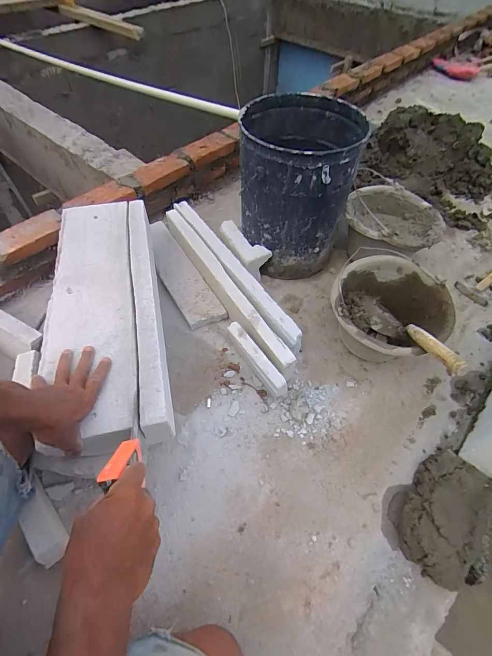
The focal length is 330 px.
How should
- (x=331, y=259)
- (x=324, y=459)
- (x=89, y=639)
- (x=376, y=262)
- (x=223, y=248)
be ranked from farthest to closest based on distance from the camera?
1. (x=331, y=259)
2. (x=223, y=248)
3. (x=376, y=262)
4. (x=324, y=459)
5. (x=89, y=639)

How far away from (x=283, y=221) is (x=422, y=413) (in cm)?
54.1

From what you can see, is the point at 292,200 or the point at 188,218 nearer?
the point at 292,200

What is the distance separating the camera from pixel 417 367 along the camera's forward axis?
80.5cm

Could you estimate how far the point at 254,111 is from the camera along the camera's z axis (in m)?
0.810

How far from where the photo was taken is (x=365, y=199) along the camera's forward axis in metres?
0.956

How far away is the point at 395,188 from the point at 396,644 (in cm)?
98.8

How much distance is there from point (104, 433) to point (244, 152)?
2.070ft

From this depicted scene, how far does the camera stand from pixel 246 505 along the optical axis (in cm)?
63.1

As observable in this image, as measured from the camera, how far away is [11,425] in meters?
0.407

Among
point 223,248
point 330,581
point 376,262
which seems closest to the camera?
point 330,581

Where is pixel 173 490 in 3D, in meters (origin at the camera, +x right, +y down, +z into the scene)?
(-0.138, 0.310, 0.635)

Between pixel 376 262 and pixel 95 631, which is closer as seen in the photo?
pixel 95 631

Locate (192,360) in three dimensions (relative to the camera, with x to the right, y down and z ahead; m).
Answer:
(-0.130, 0.079, 0.814)

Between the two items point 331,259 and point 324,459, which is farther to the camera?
point 331,259

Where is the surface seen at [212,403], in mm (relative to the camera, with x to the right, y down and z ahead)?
(-74, 167, 740)

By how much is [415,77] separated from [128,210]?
6.084 ft

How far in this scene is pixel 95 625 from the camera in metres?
0.262

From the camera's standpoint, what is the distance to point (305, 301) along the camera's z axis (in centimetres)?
91.3

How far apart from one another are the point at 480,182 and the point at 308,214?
842 millimetres

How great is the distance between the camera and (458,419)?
730mm

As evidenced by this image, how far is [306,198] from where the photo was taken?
73.7cm

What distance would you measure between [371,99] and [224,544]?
192.9 centimetres
